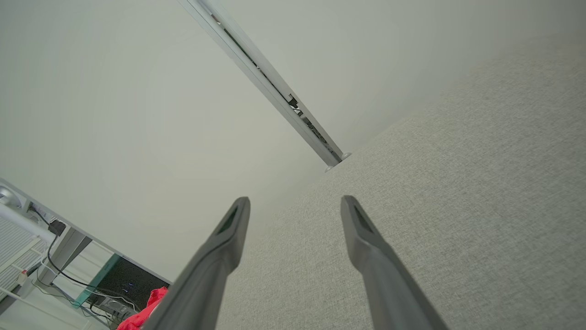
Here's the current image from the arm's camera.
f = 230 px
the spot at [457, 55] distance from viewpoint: 592 millimeters
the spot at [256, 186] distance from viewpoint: 819 millimeters
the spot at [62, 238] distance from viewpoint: 1033 millimeters
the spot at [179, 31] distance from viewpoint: 595 millimeters
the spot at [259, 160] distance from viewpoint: 769 millimeters
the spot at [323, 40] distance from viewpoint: 597 millimeters
